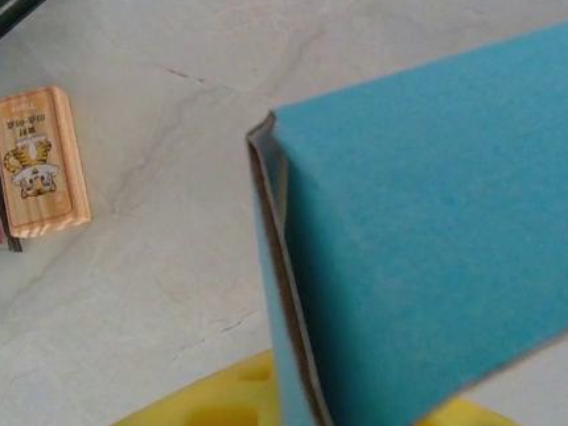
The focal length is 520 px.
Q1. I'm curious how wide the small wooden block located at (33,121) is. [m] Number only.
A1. 0.030

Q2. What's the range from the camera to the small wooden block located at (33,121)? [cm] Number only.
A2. 21.8

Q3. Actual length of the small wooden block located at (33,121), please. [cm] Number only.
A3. 6.1

